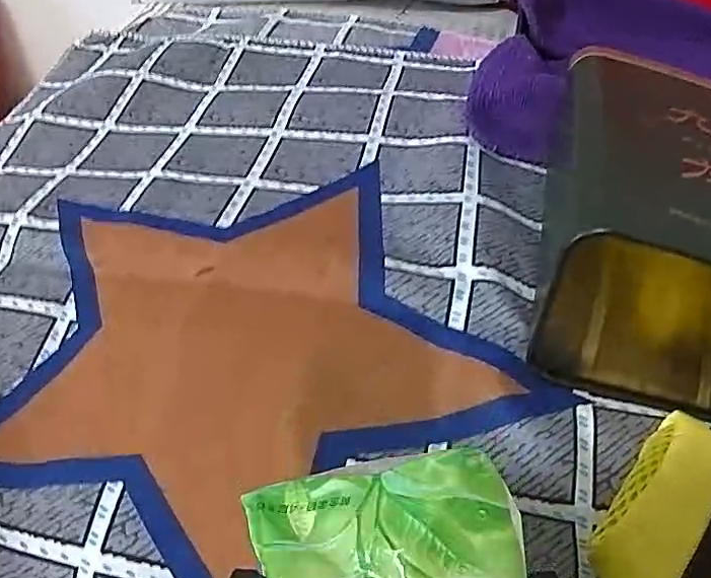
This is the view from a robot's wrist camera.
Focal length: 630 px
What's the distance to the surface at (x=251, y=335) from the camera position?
Approximately 0.189 m.
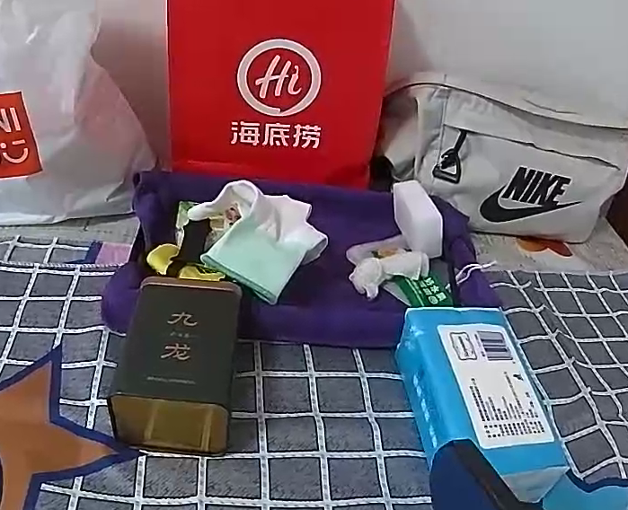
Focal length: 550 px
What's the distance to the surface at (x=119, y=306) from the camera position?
Approximately 0.428 m.
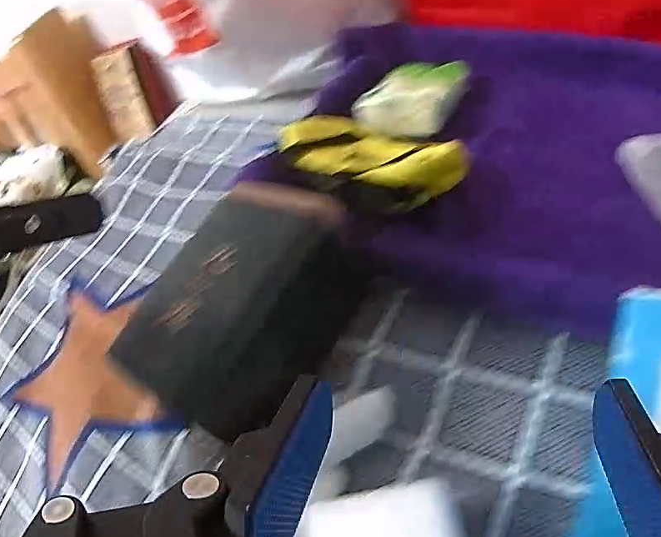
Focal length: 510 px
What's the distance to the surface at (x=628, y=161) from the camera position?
Approximately 0.247 m.
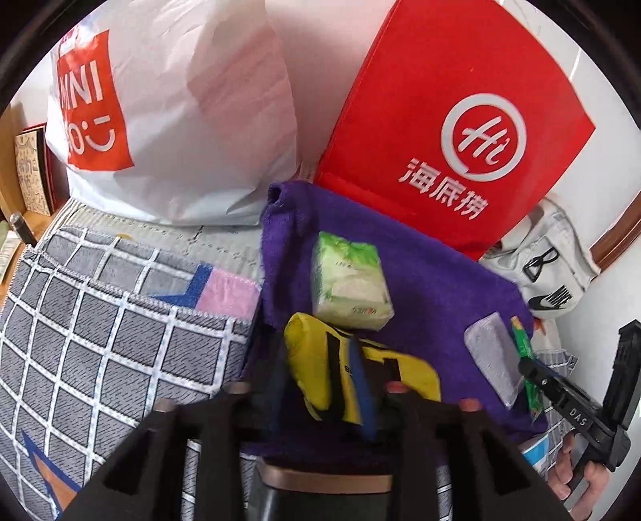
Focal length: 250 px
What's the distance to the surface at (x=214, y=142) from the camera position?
Approximately 0.115 m.
